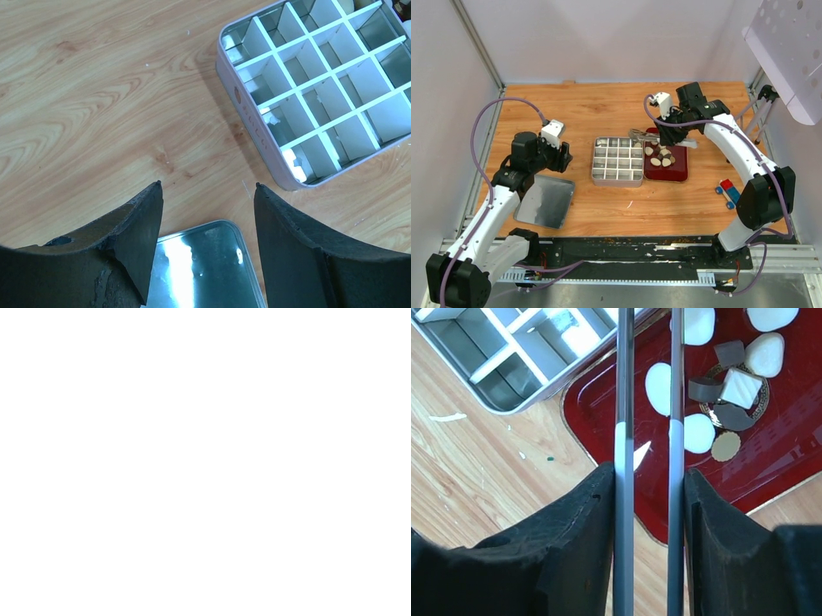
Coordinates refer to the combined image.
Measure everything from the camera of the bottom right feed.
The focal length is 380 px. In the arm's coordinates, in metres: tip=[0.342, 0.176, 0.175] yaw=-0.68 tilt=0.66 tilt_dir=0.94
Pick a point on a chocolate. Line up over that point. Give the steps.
Chocolate: pixel (763, 353)
Spot straight below the gripper: (666, 410)
Gap right in the picture ≈ 0.071 m
Gap up in the picture ≈ 0.042 m
Picture right, in the arm's axes = (cos(yaw), sin(yaw)) = (cos(-0.68), sin(-0.68)) = (0.778, -0.629)
Picture up, in the arm's axes = (-sin(yaw), cos(yaw)) = (0.629, 0.778)
Move = gap right × picture right + gap up × picture up = 0.071 × (0.778, -0.629) + 0.042 × (0.629, 0.778) = (0.082, -0.012) m
Goal = tip + move = (0.342, 0.176) + (0.082, -0.012) = (0.424, 0.164) m
Length of the move = √(0.082² + (-0.012)²) = 0.083 m
Already lined up (within 0.02 m)? 0.083 ≥ 0.02, so no
